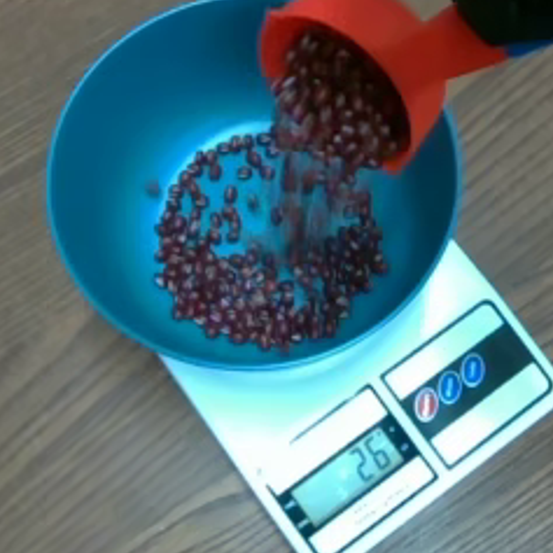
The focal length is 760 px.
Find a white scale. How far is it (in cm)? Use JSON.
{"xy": [498, 348], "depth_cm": 37.2}
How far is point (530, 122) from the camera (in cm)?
42.7
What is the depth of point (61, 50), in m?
0.437
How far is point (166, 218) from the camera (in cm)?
36.2
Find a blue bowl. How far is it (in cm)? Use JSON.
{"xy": [103, 185], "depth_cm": 33.7}
